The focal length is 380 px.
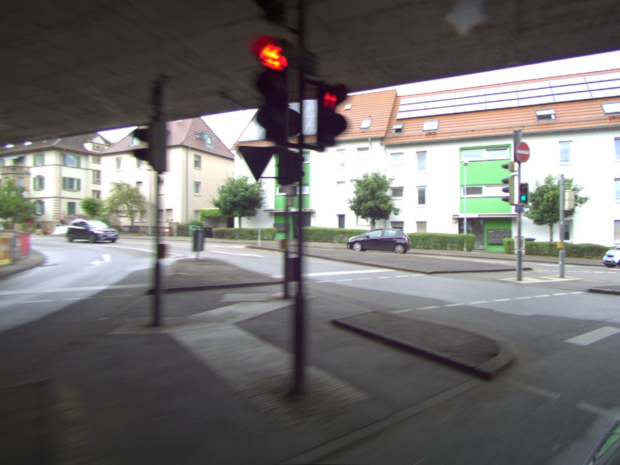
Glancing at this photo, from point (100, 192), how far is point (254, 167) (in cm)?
4461

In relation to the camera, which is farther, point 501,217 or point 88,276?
point 501,217

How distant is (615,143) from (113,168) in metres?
47.4

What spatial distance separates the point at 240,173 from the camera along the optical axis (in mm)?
35151

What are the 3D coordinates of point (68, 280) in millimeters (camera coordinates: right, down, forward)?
(-6159, 1183, 10001)

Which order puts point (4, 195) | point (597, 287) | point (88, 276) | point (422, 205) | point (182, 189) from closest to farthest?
point (597, 287), point (88, 276), point (422, 205), point (182, 189), point (4, 195)

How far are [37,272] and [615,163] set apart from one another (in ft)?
106

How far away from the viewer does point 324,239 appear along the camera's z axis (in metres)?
29.9

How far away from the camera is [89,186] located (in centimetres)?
5280

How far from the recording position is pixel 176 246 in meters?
22.7

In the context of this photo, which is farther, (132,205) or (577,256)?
(132,205)

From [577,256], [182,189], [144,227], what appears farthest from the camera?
[182,189]

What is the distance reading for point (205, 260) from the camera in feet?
43.4

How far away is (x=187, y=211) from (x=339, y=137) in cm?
3993

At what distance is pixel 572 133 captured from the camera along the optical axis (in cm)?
2637

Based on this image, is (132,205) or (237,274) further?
(132,205)

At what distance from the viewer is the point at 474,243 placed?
2606 cm

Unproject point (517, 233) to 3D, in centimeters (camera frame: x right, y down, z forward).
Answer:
(1528, 5, 2783)

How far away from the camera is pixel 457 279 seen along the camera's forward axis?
34.8 feet

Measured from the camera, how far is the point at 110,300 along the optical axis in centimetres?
737

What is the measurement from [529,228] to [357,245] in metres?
14.0

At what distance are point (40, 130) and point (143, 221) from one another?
33150 millimetres

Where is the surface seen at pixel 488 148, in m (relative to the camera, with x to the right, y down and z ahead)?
(13.59, -6.17, 28.86)
